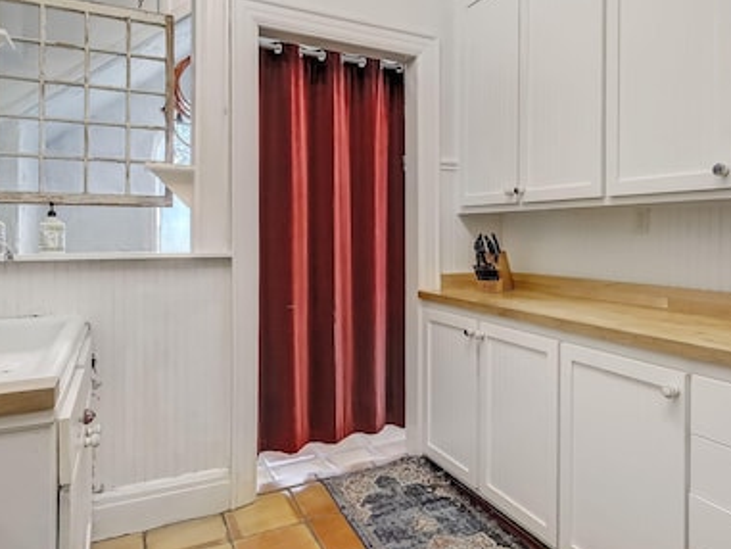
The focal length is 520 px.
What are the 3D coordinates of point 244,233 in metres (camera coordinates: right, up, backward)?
(-0.47, 0.17, -2.12)

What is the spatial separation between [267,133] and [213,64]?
0.50 m

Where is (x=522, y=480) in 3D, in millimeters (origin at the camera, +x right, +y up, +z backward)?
(555, -716, -1815)

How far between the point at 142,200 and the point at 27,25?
833mm

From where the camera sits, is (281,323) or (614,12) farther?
(281,323)

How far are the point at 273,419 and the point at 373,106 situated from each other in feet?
5.40

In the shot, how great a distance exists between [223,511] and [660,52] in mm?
2299

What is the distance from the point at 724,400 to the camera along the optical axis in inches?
44.9

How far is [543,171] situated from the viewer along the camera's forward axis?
2.03 m

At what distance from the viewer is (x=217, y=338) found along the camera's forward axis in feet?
7.07

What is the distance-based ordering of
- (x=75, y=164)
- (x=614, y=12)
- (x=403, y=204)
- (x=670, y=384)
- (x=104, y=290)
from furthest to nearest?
(x=403, y=204) > (x=75, y=164) > (x=104, y=290) > (x=614, y=12) > (x=670, y=384)

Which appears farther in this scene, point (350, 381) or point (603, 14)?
point (350, 381)

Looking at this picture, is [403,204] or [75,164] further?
[403,204]

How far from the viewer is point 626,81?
1654mm

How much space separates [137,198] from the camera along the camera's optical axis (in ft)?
6.99

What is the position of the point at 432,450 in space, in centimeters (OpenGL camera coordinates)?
(32, -81, -243)

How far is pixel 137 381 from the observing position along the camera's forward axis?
6.77ft

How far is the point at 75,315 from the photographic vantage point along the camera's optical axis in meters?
1.86

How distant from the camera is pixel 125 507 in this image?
80.7 inches

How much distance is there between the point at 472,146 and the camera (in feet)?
7.93

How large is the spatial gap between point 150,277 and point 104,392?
0.45 meters

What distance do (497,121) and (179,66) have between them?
1.48 meters

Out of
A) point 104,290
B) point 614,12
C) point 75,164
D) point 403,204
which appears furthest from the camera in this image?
point 403,204
